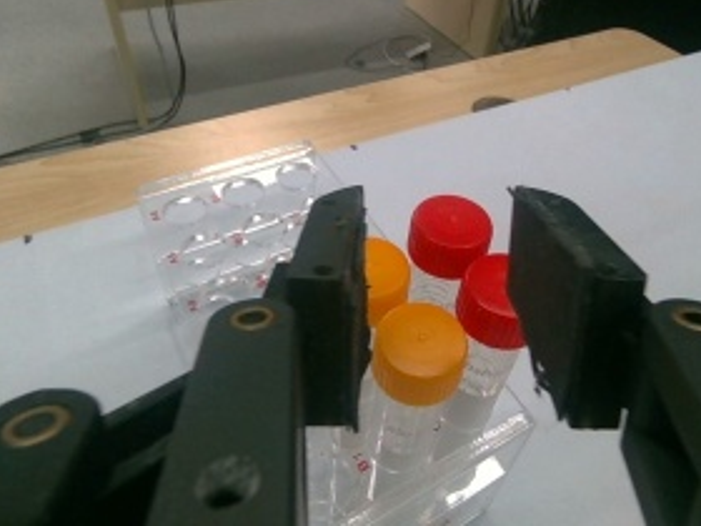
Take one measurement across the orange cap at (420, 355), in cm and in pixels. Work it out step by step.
Physical size ≈ 2.1 cm
Endpoints: (420, 304), (420, 404)
Size in pixels = 404 - 304 = 100 px
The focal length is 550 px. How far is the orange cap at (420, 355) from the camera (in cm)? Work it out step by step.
Distance = focal length × physical size / size in pixels = 550 × 2.1 / 100 = 11.6 cm
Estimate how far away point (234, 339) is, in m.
0.068
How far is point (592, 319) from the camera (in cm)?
7.6
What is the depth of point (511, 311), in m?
0.118
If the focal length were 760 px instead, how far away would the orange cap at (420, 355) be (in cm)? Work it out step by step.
Distance = focal length × physical size / size in pixels = 760 × 2.1 / 100 = 16.0 cm
